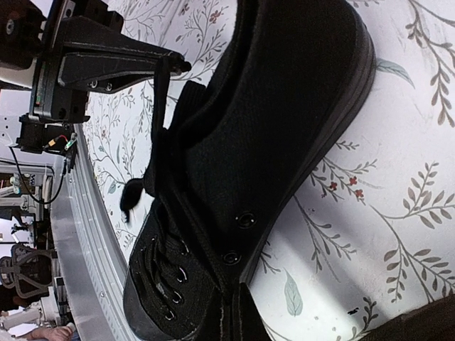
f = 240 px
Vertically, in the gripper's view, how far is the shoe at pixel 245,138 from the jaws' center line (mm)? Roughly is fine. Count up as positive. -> +64
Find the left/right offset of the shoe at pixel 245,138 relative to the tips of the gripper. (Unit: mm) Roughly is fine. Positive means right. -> +4
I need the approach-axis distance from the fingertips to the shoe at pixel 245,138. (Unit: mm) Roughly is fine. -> 9
